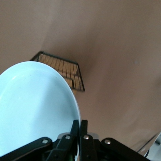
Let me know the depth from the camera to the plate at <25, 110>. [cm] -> 19 centimeters
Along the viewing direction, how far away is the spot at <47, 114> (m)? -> 0.18 meters
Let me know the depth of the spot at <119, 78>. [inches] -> 24 inches
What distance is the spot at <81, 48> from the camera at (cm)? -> 53 centimeters
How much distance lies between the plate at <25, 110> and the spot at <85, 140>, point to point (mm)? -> 114 millimeters
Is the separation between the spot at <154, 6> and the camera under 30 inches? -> yes
